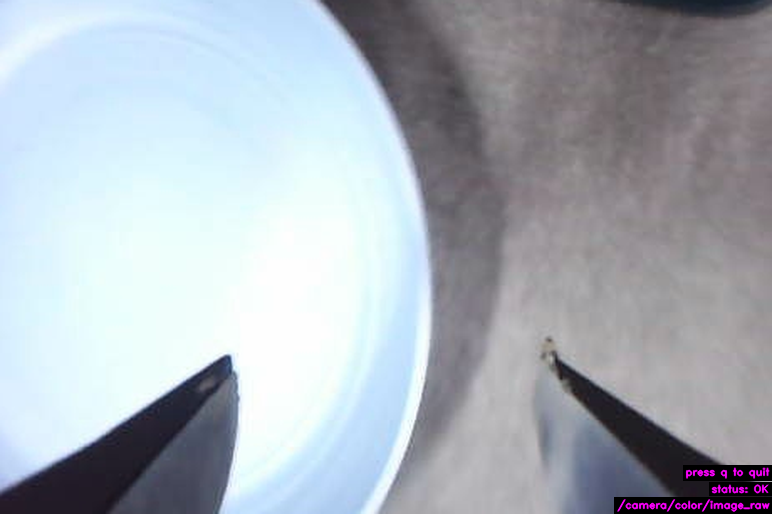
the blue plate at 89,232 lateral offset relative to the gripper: Left: 0.090 meters.
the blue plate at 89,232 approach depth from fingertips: 0.107 meters.
